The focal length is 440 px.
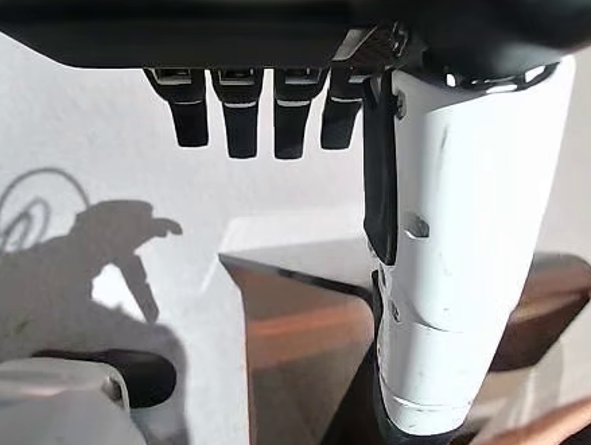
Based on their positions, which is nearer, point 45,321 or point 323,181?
point 45,321

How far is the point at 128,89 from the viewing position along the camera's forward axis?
24.64 inches

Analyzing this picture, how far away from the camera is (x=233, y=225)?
675 mm

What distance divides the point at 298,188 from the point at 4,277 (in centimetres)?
43.5

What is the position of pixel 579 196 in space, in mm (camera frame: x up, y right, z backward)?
(68, 697, -1123)

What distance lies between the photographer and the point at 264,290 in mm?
681

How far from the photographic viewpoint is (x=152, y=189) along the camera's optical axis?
2.056 feet

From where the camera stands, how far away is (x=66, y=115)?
0.585 m

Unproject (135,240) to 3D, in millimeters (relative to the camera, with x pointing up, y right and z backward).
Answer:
(-25, -226, -608)

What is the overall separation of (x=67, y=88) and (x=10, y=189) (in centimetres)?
16.0

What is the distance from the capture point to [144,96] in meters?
0.636

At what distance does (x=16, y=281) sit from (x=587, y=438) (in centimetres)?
59.7

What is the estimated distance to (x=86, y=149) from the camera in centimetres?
59.2

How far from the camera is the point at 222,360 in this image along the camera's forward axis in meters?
0.646

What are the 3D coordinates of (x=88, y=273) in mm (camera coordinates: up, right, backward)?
(-67, -277, -577)

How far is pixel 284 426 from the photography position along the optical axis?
2.222 feet

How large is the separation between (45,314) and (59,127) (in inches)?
9.81

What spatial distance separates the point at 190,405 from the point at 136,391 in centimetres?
9.2

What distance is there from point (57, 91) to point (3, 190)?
0.154 metres
